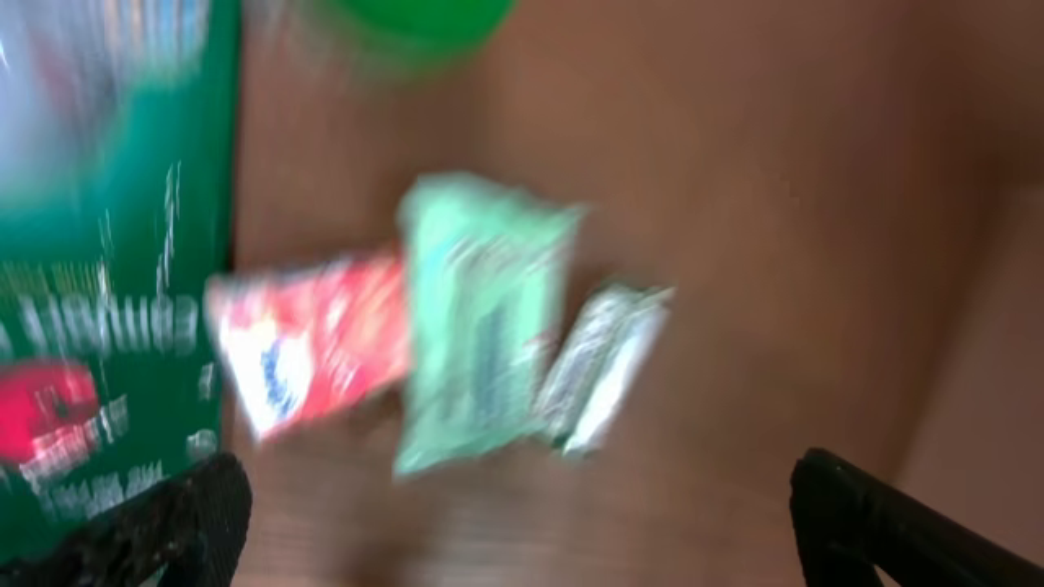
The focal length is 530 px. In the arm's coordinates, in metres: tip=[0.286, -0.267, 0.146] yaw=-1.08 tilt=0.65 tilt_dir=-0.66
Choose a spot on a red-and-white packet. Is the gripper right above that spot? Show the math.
Red-and-white packet: at (310, 326)
Spot straight below the gripper: (323, 321)
Gap right in the picture ≈ -0.005 m
Gap up in the picture ≈ -0.002 m
Picture right, in the arm's axes = (cos(yaw), sin(yaw)) = (cos(-1.08), sin(-1.08)) = (0.471, -0.882)
Picture up, in the arm's axes = (-sin(yaw), cos(yaw)) = (0.882, 0.471)
Move = gap right × picture right + gap up × picture up = -0.005 × (0.471, -0.882) + (-0.002) × (0.882, 0.471) = (-0.004, 0.003) m
New position = tip + move = (0.286, -0.267) + (-0.004, 0.003) = (0.282, -0.264) m
Length of the move = √((-0.004)² + 0.003²) = 0.005 m
Lined up (within 0.02 m)? 0.005 < 0.02, so yes
